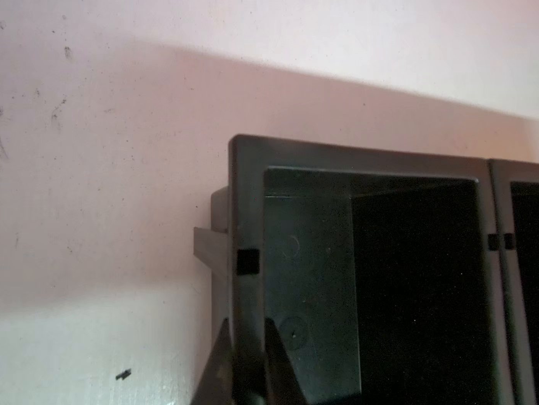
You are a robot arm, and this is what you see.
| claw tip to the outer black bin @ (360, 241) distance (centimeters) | 11.3 |
